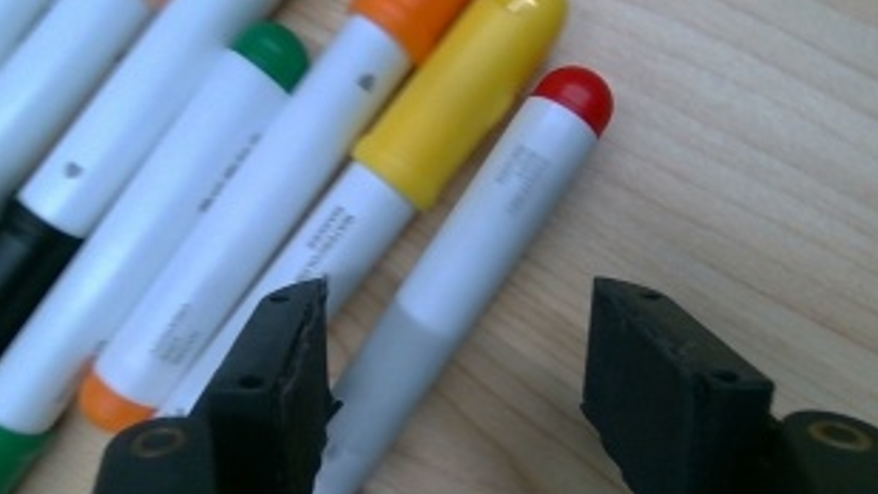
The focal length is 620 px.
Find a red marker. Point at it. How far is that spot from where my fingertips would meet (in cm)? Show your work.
Where the fingertips would meet: at (454, 317), depth ≈ 11.2 cm
Red marker: at (473, 239), depth ≈ 10.6 cm
Ahead = object depth − fingertip depth = 10.6 − 11.2 = -0.6 cm
Right of the fingertips ≈ 0.3 cm
Down from the fingertips ≈ -1.4 cm
Distance = √(ahead² + right² + down²) = √((-0.6)² + 0.3² + (-1.4)²) = 1.6 cm
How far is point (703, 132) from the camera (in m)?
0.117
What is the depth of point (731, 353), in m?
0.072
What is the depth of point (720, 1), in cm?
11.7
